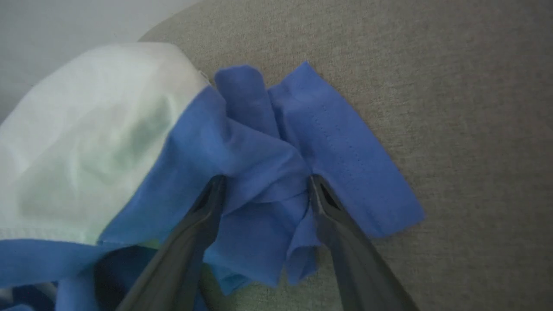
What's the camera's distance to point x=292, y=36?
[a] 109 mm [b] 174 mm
b
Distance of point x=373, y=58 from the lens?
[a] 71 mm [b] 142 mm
b
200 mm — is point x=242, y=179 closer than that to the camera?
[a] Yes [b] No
a
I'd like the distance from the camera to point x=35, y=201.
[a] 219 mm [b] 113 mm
b
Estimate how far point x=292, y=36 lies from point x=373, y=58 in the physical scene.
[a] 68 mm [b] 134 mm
a
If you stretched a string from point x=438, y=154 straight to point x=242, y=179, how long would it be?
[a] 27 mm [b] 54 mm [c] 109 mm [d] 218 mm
c
